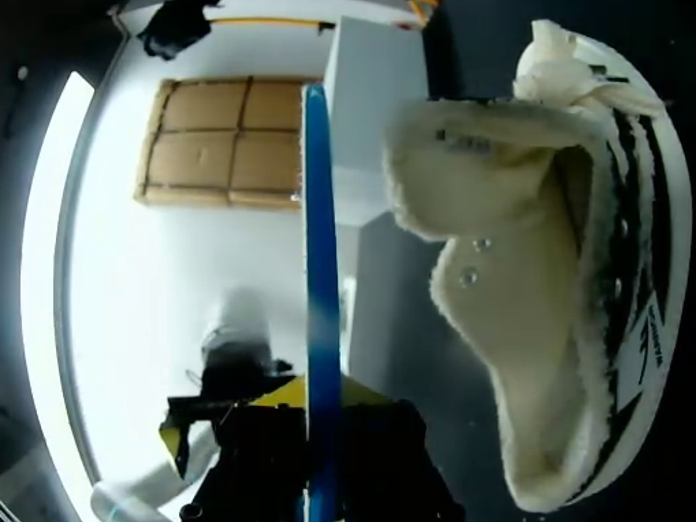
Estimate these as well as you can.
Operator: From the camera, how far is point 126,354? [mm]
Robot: Around 1298 mm.
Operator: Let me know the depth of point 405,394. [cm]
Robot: Around 36.9 cm.
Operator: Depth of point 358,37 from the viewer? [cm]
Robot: Around 34.7 cm.
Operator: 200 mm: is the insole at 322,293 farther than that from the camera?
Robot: No.
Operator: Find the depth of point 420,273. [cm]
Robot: Around 37.4 cm.
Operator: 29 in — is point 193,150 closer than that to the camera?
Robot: No.
